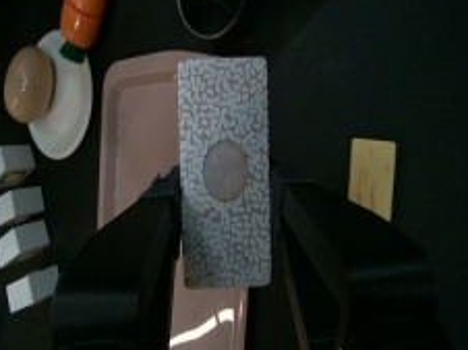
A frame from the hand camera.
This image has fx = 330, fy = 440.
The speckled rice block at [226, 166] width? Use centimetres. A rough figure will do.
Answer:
3 cm
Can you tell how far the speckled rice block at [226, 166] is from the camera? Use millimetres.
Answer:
122 mm
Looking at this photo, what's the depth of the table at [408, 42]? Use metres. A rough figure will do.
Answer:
0.21 m
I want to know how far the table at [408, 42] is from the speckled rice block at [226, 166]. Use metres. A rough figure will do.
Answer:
0.17 m
